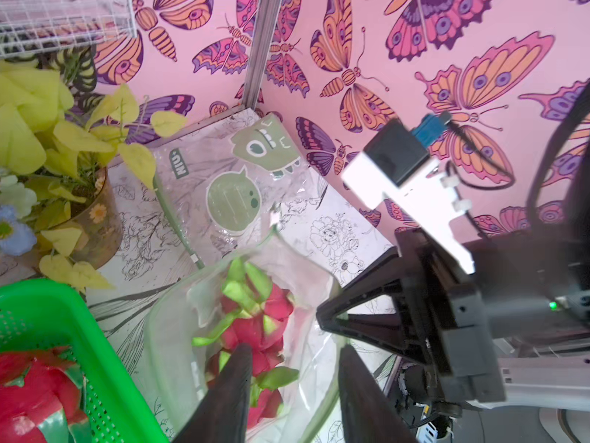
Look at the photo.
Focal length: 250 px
Query: What distance is the spot at [144, 261] from the camera at? In cm, please.
Result: About 46.5 cm from the camera.
Query: Tell me the distance between the potted plant at [31, 153] and the spot at [33, 55]. In cm, please.
Result: It comes to 10.8 cm.
Query: camera to the potted plant at [31, 153] distance pls
In cm, please.
Result: The potted plant at [31, 153] sits about 25.7 cm away.
Query: What's the as-the-crow-flies distance from the spot at [325, 306] to the spot at [144, 261]? In cm, please.
Result: About 40.5 cm apart.
Query: closer one? the spot at [33, 55] / the spot at [325, 306]
Result: The spot at [325, 306] is closer.
Query: Measure the straight-line distance from the spot at [578, 292] to the spot at [197, 58]. In cm, please.
Result: Around 68.8 cm.
Query: ok so the spot at [32, 204] and the spot at [197, 58], which one is further away from the camera in this shot
Result: It would be the spot at [197, 58].
Query: From the camera's point of view, is the spot at [583, 363] or the spot at [578, 292] farther away?
Result: That's the spot at [583, 363].
